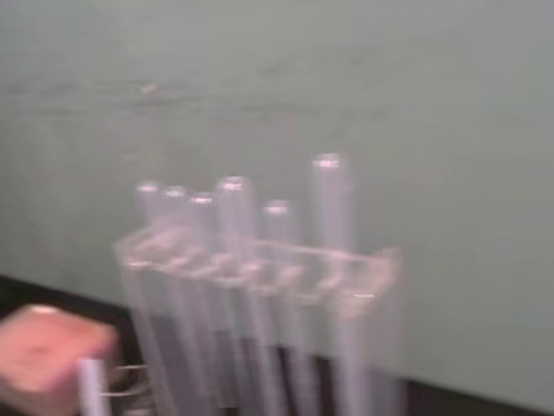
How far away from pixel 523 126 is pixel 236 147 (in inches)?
14.85

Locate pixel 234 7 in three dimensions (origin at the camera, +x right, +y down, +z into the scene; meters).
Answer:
(-0.054, -0.249, 0.694)

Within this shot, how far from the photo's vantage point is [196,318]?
1.146 feet

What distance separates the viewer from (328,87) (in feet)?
2.197

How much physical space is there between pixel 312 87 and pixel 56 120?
52.2 cm

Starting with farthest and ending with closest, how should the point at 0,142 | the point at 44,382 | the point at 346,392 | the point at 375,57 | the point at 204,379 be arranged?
the point at 0,142 → the point at 375,57 → the point at 44,382 → the point at 204,379 → the point at 346,392

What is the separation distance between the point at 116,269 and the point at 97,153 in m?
0.247

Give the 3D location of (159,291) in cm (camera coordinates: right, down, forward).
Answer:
(-7.4, 5.3, 33.3)

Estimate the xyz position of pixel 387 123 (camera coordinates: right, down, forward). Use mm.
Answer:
(129, -98, 649)

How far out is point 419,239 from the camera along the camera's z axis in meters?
0.682

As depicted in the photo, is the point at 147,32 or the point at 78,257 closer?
the point at 147,32

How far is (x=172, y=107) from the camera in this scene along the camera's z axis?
81.1 cm

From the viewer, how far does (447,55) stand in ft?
1.918

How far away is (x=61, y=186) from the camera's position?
3.407 feet

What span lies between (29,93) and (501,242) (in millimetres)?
825

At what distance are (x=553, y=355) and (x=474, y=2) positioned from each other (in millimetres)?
415

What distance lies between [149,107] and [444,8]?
1.492ft

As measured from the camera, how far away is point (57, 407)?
0.435m

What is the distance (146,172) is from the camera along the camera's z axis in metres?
0.898

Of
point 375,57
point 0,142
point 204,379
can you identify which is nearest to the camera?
point 204,379

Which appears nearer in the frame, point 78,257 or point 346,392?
point 346,392

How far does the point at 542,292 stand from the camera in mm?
621
